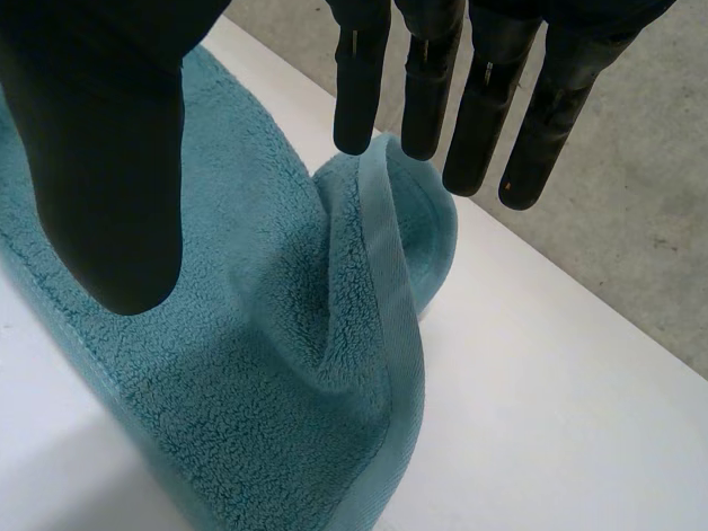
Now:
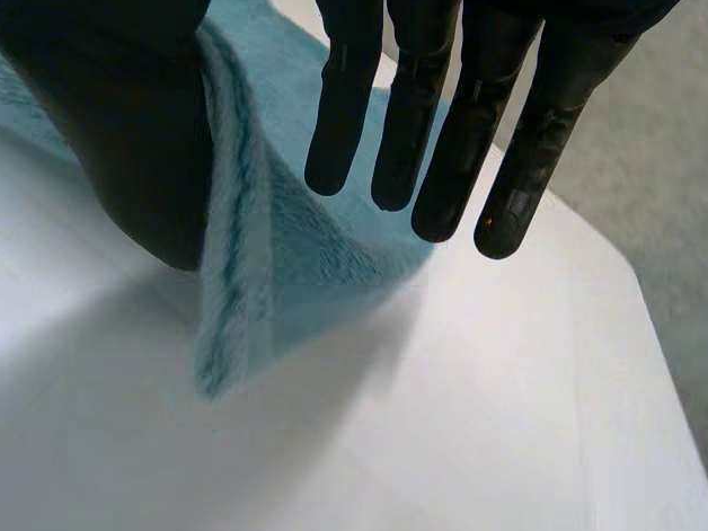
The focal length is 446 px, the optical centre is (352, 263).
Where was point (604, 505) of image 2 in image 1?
out of view
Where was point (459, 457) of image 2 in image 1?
out of view
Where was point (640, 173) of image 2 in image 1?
out of view
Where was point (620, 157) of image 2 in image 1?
out of view
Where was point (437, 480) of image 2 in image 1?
out of view
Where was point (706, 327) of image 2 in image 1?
out of view
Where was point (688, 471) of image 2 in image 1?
out of view
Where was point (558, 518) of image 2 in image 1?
out of view
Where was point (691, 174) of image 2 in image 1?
out of view
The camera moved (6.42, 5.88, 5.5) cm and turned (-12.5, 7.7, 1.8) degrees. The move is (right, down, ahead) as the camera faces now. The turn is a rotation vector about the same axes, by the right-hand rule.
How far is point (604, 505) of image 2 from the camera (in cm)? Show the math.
Match in image 1: out of view, so can't triangulate
Depth ≈ 22.7 cm
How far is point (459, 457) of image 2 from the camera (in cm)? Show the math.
Match in image 1: out of view, so can't triangulate
Depth ≈ 19.2 cm
